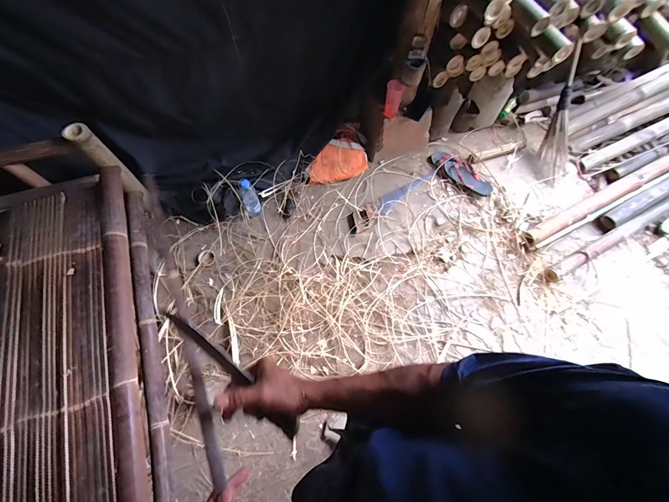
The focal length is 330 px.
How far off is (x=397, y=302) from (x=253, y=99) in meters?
1.042

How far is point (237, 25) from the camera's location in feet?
3.482

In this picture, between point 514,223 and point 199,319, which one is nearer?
point 199,319

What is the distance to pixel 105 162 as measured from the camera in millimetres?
1212

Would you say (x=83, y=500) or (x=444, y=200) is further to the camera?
(x=444, y=200)

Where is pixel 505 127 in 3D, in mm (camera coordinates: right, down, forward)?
(888, -644, 1691)

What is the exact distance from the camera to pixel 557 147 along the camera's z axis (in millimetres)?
1577

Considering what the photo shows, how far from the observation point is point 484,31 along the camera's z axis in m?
1.125

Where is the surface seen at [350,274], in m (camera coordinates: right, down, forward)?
(0.068, 0.101, 1.417)

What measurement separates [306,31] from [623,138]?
1.719 meters

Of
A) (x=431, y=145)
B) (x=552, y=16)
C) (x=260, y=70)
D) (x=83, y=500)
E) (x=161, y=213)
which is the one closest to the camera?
(x=83, y=500)

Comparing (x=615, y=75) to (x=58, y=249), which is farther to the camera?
(x=615, y=75)

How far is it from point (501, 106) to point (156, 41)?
152.4 cm

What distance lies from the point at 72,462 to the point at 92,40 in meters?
1.223

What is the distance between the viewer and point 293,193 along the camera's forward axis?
5.113 ft

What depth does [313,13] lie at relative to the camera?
121.7 centimetres

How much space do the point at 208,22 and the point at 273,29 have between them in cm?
31.1

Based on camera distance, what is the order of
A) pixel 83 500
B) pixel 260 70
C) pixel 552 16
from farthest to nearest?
pixel 260 70 > pixel 552 16 > pixel 83 500

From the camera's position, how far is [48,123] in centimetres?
116.1

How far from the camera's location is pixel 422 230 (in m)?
1.530

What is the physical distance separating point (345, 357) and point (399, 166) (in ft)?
3.143

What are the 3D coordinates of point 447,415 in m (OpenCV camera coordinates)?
(0.121, 0.175, 0.347)

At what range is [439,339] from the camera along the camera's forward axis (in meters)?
1.345
